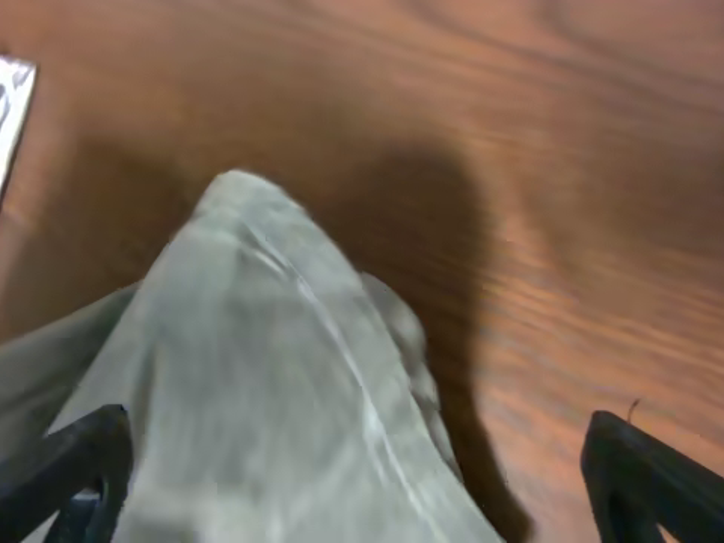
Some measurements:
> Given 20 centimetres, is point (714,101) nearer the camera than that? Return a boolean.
false
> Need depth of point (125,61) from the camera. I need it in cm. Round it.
38 centimetres
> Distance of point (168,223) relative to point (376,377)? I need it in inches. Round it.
7 inches
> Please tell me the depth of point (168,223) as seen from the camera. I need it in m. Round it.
0.34 metres
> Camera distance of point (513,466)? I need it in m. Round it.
0.24 metres
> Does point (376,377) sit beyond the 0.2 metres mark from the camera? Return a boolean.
true
